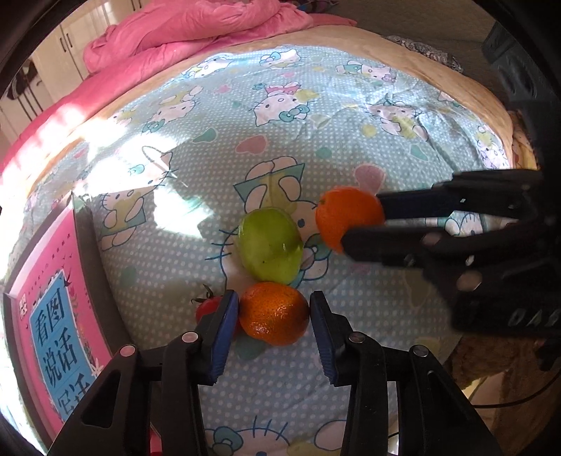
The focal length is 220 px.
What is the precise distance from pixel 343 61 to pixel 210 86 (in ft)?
0.887

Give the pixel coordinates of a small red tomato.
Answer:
(207, 307)

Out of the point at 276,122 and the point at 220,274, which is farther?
the point at 276,122

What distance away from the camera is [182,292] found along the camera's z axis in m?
0.142

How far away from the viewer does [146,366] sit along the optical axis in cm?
6.0

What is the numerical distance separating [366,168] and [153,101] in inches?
15.21

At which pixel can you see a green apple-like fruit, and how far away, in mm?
(270, 245), 128 mm

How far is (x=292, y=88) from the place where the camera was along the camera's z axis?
10.11 inches

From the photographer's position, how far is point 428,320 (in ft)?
0.383

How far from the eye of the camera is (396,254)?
8.2cm

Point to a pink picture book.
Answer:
(52, 315)

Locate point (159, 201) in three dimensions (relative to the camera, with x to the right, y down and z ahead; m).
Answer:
(-0.110, -0.037, 0.181)

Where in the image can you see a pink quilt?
(196,31)

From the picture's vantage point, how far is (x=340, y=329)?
8.3cm

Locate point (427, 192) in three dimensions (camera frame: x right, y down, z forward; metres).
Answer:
(0.093, -0.029, 0.107)

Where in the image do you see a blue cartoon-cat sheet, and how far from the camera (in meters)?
(315, 105), 0.229 meters

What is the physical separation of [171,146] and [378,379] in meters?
0.276

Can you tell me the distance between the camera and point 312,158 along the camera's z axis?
0.616 ft

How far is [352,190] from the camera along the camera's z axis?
118 mm

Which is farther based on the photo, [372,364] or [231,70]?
[231,70]

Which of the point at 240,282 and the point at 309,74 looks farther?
the point at 309,74

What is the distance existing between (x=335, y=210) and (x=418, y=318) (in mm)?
96
